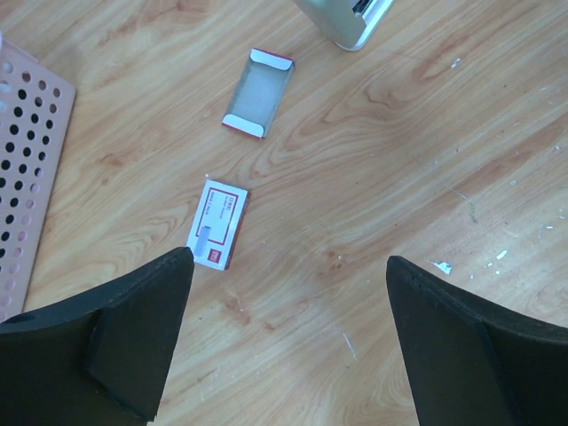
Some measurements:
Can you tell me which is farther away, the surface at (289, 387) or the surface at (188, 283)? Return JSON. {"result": "surface at (289, 387)"}
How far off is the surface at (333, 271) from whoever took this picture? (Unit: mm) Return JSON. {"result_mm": 277}
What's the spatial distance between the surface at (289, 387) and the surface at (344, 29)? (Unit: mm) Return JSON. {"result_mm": 270}
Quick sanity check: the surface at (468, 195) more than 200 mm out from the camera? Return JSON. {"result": true}
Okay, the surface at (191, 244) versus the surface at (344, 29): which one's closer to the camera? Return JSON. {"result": "surface at (344, 29)"}
